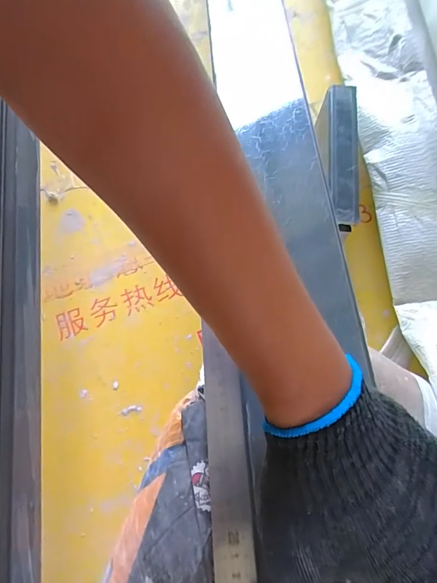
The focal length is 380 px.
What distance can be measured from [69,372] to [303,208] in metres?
0.380

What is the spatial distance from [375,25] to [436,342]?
48.0 centimetres

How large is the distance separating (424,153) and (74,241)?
0.510 metres

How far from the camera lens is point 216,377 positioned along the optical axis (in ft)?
0.956

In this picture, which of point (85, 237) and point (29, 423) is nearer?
point (29, 423)

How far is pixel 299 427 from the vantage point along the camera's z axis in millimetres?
181

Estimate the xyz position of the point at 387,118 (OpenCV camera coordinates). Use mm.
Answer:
(242, -247, 540)

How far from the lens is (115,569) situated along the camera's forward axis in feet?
0.961

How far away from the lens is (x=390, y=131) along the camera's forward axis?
0.535 meters

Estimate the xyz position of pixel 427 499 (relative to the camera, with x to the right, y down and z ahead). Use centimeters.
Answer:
(10.4, 10.4, 18.8)

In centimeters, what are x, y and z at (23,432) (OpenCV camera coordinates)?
(-16.9, 12.2, 32.6)

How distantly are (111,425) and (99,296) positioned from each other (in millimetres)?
179

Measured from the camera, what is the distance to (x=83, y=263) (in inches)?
22.00

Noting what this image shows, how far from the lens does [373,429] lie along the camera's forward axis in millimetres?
192

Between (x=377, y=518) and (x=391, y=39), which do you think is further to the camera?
(x=391, y=39)

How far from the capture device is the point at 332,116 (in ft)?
1.747

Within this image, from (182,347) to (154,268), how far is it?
12.3cm

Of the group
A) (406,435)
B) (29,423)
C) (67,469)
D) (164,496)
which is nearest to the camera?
(406,435)

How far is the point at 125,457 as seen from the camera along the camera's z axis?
0.489m

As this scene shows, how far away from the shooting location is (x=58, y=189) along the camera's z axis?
0.592 metres

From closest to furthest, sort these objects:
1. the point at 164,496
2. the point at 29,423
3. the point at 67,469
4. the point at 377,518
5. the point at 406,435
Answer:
the point at 377,518
the point at 406,435
the point at 164,496
the point at 29,423
the point at 67,469

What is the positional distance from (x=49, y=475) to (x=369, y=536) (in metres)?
0.419

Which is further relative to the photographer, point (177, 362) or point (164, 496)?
point (177, 362)
